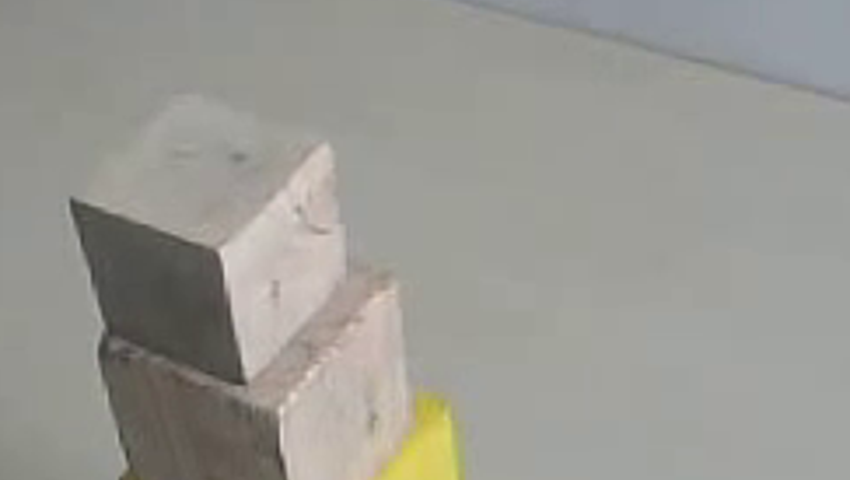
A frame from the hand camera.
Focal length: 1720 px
1. For a 14 cm opening, is the small wood cube at (208, 229) narrow enough?
Options: No | Yes
Yes
2. What's the range from the camera to the small wood cube at (208, 229)?
Options: 34.1 cm | 8.6 cm | 4.3 cm | 17.1 cm
34.1 cm
